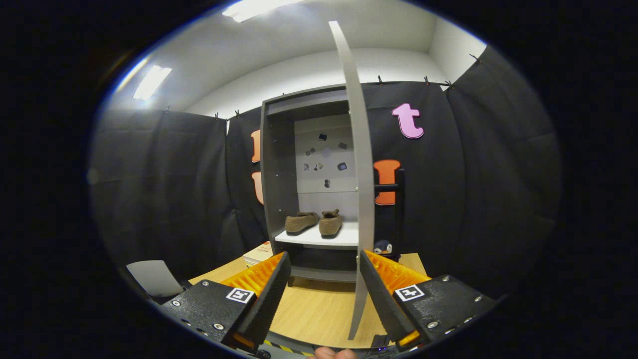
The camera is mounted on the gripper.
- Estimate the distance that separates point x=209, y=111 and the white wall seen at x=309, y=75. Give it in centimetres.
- 149.8 cm.
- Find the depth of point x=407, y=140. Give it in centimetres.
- 79.9 cm.
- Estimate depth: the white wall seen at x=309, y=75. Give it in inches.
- 43.6 in.
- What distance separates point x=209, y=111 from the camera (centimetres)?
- 157.5 cm.
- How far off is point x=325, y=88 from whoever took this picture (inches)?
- 20.1 in.
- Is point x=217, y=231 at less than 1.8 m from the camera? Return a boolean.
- True
